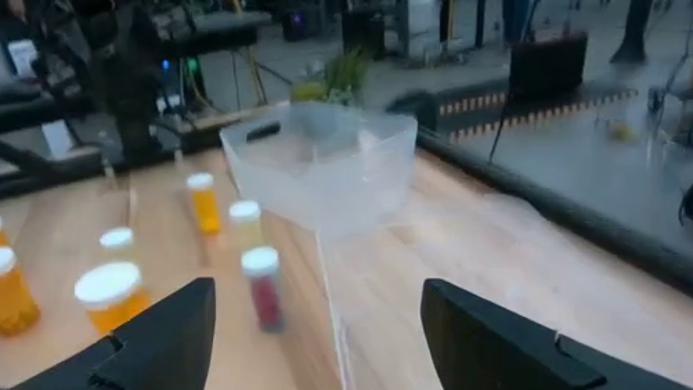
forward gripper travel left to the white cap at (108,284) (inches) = 7
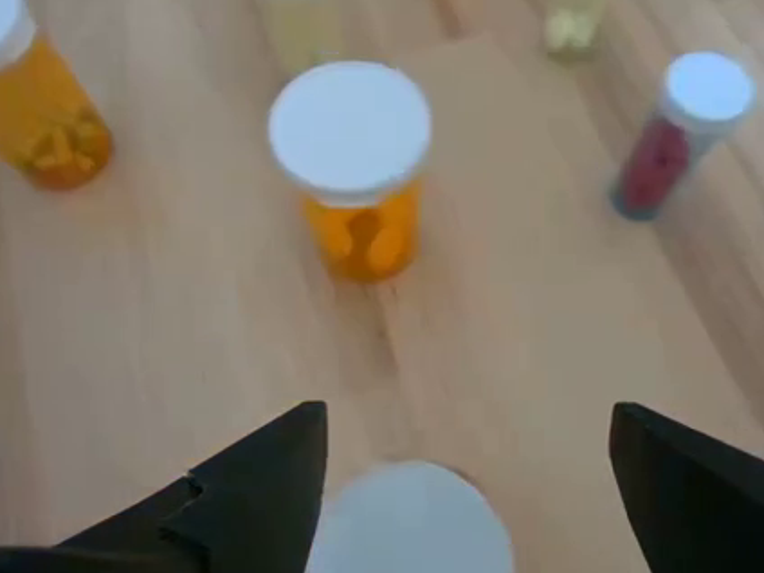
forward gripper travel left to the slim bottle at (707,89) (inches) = 4
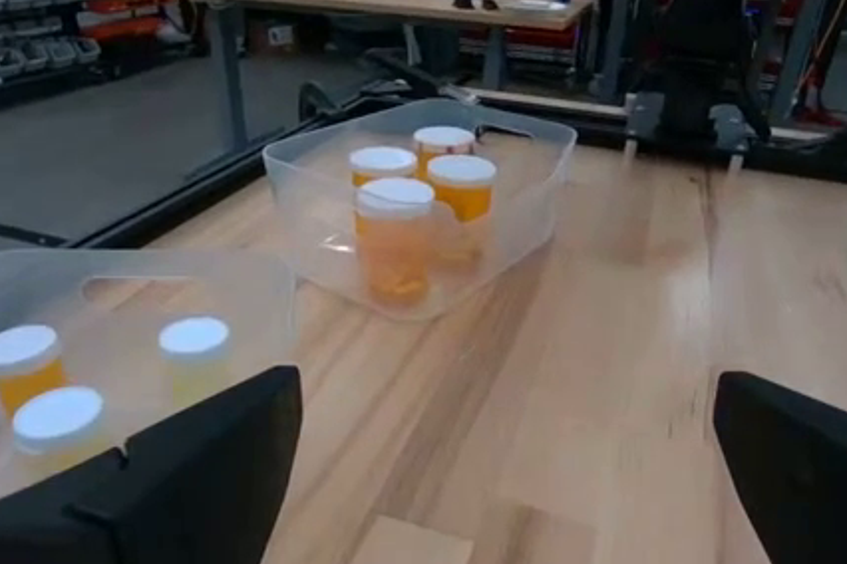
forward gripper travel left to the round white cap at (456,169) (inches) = 13
